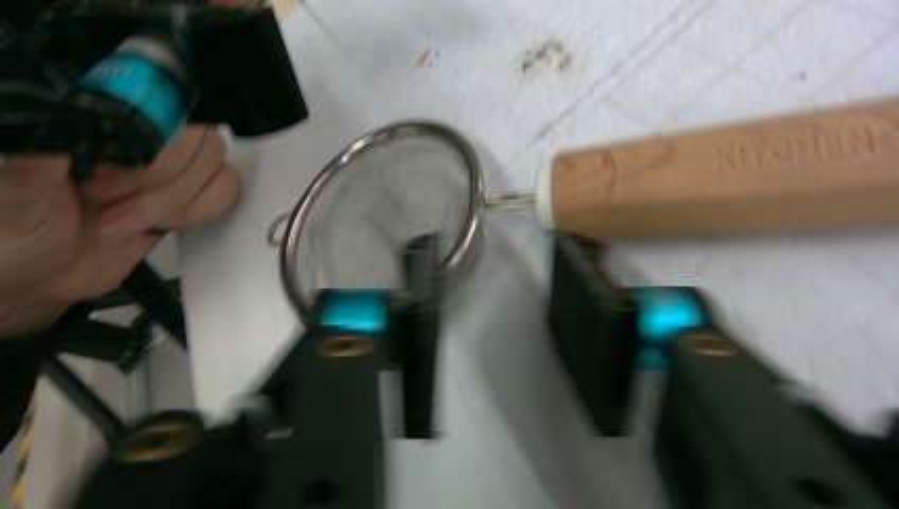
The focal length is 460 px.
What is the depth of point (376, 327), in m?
0.073
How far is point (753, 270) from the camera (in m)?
0.092
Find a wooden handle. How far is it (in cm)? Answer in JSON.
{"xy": [798, 172], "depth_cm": 7.9}
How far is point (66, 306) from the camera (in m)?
0.195
